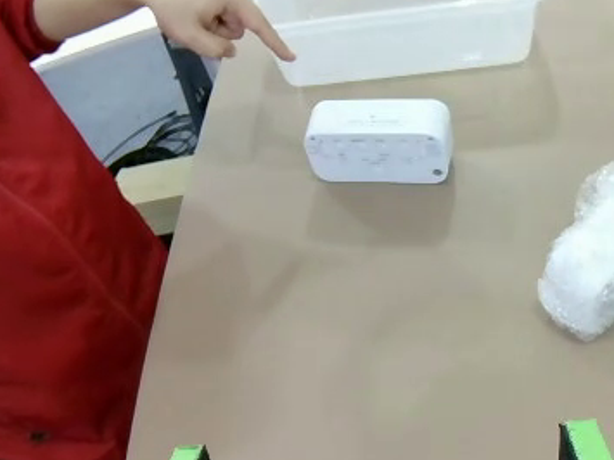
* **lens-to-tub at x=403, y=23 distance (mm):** 639
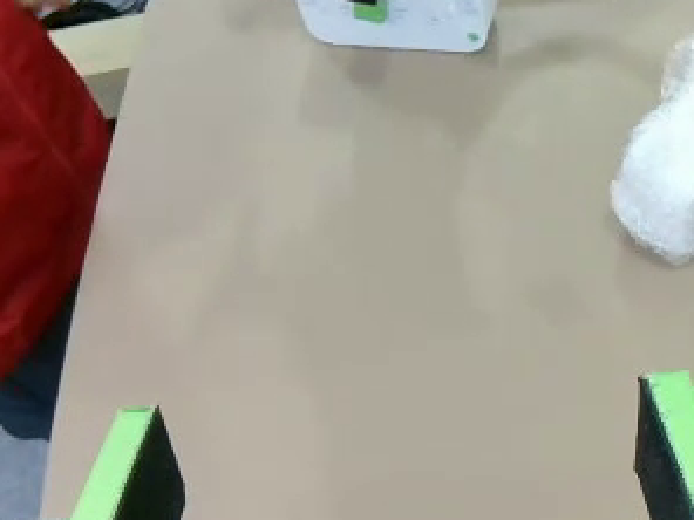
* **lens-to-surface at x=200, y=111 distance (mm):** 617
